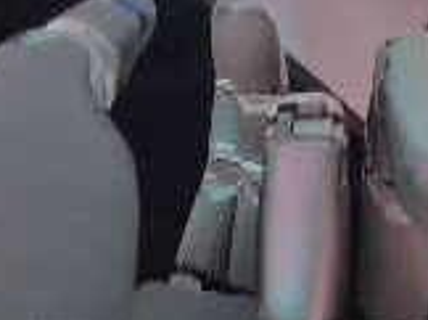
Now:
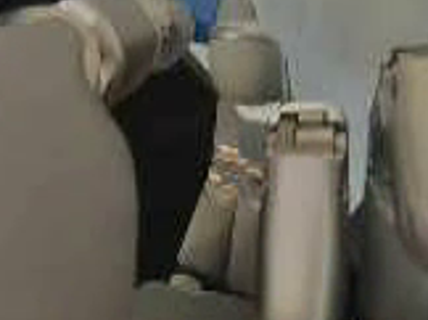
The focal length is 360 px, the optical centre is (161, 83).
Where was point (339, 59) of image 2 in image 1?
out of view
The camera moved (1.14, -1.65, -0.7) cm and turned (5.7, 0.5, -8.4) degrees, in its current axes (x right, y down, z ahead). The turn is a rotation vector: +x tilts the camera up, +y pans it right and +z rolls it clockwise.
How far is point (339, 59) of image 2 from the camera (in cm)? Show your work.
Same point in image 1: out of view, so can't triangulate
Estimated depth ≈ 17.9 cm
